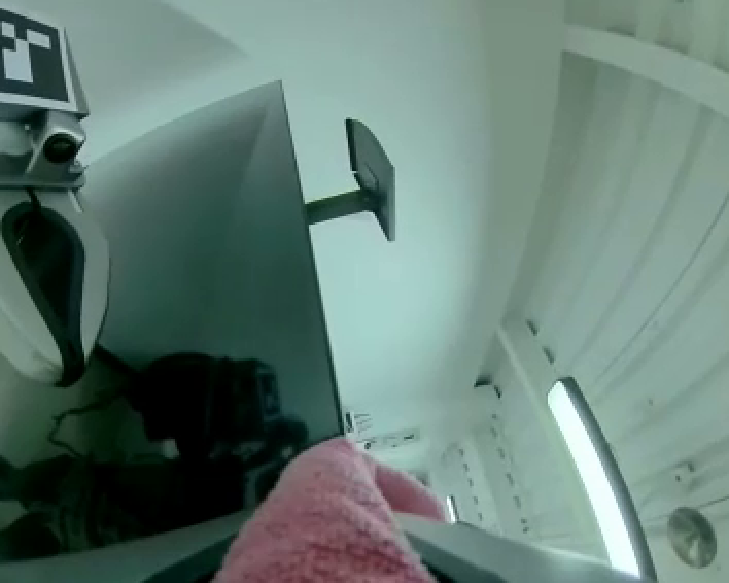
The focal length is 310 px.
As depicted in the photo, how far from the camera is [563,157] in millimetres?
1299

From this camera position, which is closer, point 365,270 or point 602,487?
point 602,487

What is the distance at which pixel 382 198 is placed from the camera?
0.415m

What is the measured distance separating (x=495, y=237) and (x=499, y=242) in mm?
40

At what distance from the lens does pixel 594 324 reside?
1.397 meters

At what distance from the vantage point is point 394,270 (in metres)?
1.613

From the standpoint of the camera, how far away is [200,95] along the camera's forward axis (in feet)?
2.957

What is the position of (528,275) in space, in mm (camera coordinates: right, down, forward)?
(971, -119, 1799)

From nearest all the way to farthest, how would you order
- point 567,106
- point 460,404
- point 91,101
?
point 91,101, point 567,106, point 460,404

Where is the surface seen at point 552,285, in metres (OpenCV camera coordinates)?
(1.091, -0.064, 1.718)

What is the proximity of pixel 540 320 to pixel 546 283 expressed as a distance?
10.16 inches

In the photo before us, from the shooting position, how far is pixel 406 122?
3.674ft

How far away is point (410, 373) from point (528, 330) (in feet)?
2.953

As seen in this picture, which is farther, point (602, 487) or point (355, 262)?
point (355, 262)

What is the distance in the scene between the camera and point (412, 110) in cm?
109.2

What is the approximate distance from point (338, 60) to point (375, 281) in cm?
100.4

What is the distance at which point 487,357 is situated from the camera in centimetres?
236.2
